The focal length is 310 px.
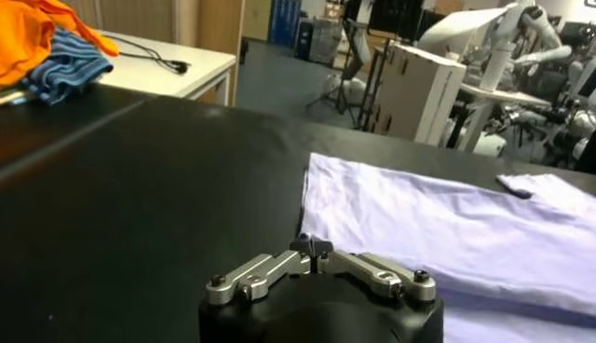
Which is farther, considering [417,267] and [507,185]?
[507,185]

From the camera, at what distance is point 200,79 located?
0.780 metres

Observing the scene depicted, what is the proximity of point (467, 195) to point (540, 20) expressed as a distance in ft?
8.706

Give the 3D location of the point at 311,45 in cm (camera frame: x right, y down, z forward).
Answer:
(24.8, -259.4, 619.3)

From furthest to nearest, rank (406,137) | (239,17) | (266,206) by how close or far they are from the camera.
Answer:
(239,17) → (406,137) → (266,206)

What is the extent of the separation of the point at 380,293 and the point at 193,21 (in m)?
2.167

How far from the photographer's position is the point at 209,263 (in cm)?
25.5

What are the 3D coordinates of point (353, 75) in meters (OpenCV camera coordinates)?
(0.687, -1.232, 3.874)

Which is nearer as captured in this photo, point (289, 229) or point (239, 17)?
point (289, 229)

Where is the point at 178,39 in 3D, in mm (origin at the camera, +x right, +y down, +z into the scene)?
(-691, -762, 1736)

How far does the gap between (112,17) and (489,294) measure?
218.5 centimetres

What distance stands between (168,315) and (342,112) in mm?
3533

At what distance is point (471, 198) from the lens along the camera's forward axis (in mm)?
424

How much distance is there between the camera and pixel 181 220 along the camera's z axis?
0.965ft

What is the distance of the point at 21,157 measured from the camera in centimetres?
34.0

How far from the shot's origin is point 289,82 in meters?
4.435

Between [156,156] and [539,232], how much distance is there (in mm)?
492

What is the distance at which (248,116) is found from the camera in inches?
22.31

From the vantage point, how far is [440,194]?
1.397ft

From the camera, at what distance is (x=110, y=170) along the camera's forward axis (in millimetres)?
347

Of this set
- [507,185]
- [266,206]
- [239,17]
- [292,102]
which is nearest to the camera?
[266,206]

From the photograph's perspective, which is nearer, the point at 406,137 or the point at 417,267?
the point at 417,267

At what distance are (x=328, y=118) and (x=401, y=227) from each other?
9.953 feet
